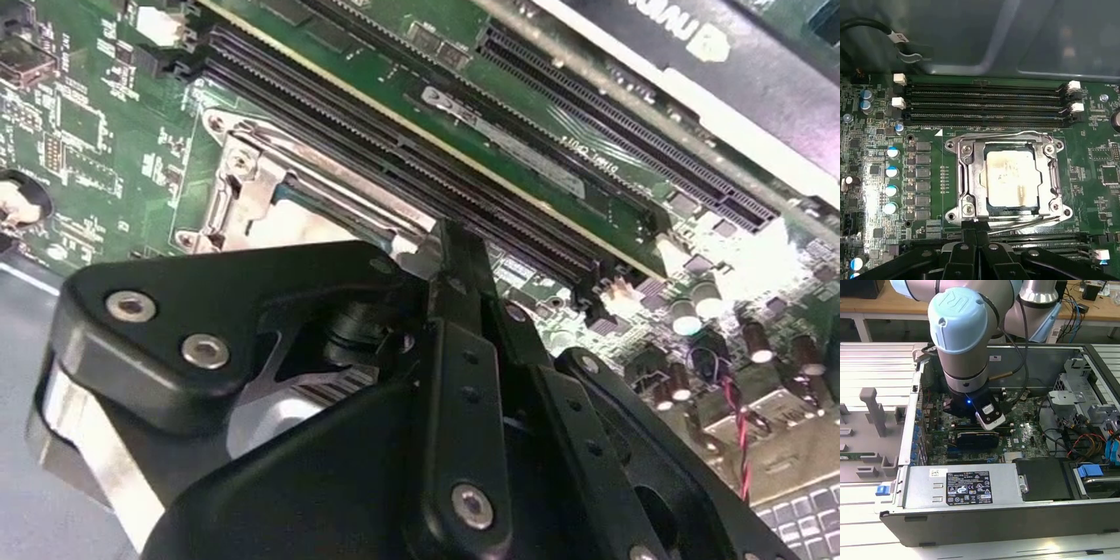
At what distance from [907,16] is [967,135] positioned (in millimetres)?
96

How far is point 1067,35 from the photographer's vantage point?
16.8 cm

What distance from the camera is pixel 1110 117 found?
0.743ft

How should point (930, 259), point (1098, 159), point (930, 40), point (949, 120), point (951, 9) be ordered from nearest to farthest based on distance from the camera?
1. point (930, 259)
2. point (951, 9)
3. point (930, 40)
4. point (949, 120)
5. point (1098, 159)

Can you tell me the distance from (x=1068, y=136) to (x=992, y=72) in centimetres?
8.9

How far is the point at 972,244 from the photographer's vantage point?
0.12 m

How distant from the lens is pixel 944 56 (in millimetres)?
187

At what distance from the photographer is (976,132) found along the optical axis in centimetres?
19.8

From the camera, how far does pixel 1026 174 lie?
188mm

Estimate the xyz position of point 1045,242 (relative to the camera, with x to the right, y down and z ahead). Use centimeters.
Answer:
(5.1, 8.1, 18.3)

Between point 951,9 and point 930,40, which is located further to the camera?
point 930,40

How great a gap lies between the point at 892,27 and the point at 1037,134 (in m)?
0.14

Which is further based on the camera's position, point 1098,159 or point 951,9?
point 1098,159

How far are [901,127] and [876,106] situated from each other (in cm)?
3.2

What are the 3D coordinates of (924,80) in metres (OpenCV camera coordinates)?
(-0.049, -0.052, 0.200)

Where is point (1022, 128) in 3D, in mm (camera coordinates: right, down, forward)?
(37, -10, 206)

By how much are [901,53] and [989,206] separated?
0.14m

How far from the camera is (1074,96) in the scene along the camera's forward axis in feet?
0.67

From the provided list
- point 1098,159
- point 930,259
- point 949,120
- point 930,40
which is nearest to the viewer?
point 930,259

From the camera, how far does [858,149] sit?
0.17m

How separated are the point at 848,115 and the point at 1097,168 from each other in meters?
0.22

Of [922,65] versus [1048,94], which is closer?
[922,65]

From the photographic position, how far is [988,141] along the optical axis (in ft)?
0.63
